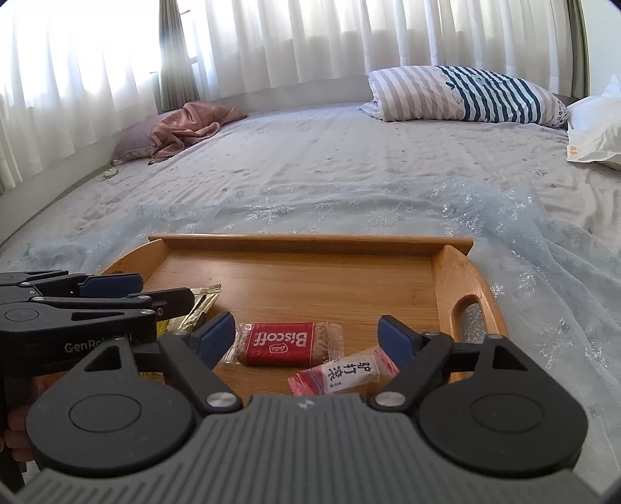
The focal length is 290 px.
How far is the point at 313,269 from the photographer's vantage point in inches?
10.55

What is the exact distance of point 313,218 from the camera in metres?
0.36

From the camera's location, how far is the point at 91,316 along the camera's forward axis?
0.10m

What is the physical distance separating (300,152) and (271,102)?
3.348ft

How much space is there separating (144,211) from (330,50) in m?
1.30

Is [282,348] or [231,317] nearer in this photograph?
[231,317]

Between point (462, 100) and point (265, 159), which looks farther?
point (462, 100)

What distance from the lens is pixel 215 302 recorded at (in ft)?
0.81

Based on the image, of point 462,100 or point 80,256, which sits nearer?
point 80,256

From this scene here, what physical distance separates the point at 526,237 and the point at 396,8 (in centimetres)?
140.5

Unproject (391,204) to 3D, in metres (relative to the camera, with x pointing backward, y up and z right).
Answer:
(-0.360, 0.056, 0.108)

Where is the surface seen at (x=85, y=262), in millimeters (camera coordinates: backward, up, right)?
(-329, -21, -320)

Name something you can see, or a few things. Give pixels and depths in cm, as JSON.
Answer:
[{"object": "red Biscoff biscuit pack", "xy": [283, 344], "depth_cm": 19.1}, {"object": "tray floor", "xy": [310, 279], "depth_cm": 25.6}, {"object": "wooden tray", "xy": [450, 279], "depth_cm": 21.3}, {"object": "pale blue sheer cloth", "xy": [543, 248], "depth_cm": 20.5}]

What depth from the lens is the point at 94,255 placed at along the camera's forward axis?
337 mm

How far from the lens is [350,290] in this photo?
238 millimetres

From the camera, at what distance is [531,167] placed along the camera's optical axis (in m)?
0.47

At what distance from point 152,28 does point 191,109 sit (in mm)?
635

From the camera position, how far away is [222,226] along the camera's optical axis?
37.6 centimetres
